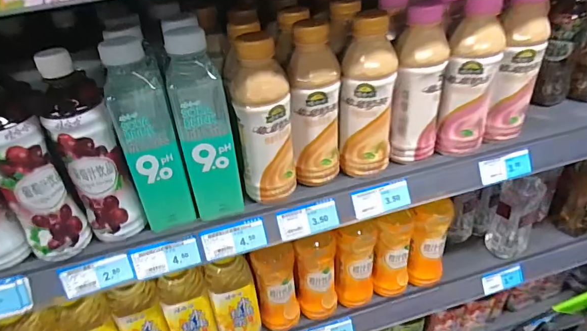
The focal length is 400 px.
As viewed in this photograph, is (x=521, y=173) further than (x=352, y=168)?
Yes

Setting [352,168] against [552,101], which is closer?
[352,168]

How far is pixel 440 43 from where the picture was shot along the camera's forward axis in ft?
1.57

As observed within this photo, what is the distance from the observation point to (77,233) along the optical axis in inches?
17.27

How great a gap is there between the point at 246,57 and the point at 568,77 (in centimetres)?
53.2

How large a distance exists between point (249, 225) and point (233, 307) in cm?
16.7

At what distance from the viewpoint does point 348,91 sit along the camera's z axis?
48.1cm

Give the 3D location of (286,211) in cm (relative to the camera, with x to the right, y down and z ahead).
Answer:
(-1.0, 5.9, 50.2)

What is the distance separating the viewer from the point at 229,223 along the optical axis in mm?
487

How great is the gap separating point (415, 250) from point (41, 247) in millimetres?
563

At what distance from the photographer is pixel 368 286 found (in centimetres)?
69.4

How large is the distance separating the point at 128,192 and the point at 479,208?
64.9cm

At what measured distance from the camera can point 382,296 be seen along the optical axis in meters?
0.70

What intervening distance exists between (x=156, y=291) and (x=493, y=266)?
611 millimetres

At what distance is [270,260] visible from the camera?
0.58 metres

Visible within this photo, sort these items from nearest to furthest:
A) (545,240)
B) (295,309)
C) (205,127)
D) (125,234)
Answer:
(205,127)
(125,234)
(295,309)
(545,240)

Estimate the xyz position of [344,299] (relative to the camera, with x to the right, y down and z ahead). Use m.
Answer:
(0.086, 0.232, 0.678)

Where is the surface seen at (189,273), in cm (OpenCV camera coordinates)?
(-15.2, 15.7, 56.1)

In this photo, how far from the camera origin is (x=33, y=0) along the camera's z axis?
289 mm

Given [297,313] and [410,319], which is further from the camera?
[410,319]

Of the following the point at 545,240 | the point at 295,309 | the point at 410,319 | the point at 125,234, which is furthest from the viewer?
the point at 545,240

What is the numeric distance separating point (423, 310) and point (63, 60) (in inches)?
27.58

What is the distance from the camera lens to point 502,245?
76.5 cm
